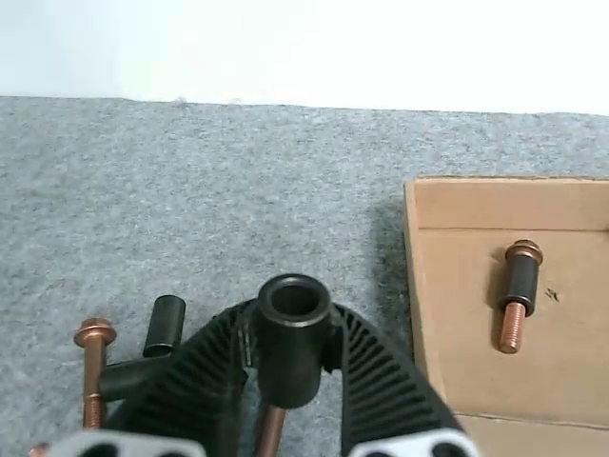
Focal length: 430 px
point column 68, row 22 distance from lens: 44 cm
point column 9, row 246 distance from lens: 31 cm
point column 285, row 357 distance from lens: 11 cm
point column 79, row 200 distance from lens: 35 cm
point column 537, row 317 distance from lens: 24 cm
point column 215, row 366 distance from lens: 9 cm
